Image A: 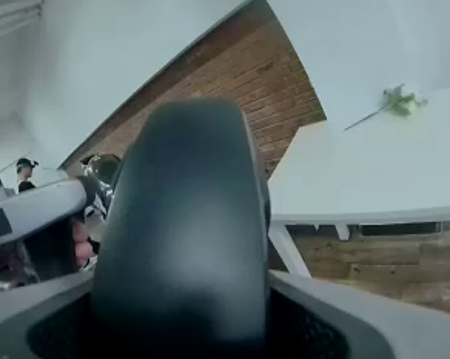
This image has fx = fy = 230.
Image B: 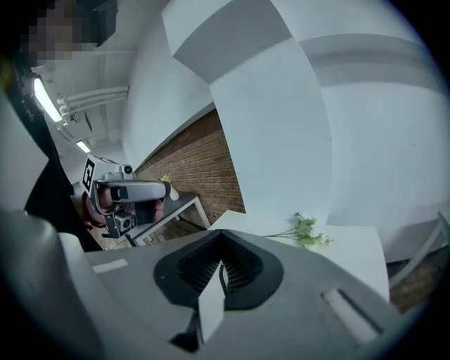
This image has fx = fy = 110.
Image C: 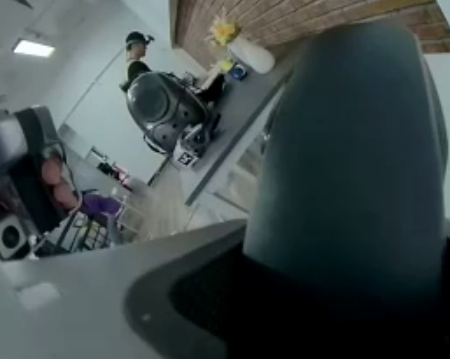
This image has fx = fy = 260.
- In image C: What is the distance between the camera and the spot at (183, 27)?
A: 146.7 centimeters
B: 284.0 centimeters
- B
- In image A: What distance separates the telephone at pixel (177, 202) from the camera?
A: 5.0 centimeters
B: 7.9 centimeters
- B
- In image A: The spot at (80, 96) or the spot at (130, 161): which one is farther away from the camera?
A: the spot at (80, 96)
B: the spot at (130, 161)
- A
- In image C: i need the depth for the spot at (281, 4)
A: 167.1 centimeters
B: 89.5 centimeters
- B
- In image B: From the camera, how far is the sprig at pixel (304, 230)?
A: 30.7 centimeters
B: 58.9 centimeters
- A
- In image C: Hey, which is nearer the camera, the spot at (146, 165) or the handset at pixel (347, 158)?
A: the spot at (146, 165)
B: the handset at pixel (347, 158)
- B
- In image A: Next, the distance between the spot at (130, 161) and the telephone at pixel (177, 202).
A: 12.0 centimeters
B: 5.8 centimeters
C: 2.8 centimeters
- C
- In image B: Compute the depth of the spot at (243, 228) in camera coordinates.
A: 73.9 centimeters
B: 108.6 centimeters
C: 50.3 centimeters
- C
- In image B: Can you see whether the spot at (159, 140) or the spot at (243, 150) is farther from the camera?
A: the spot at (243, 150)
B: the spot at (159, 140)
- B
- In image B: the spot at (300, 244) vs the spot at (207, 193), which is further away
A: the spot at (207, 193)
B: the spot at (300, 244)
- A
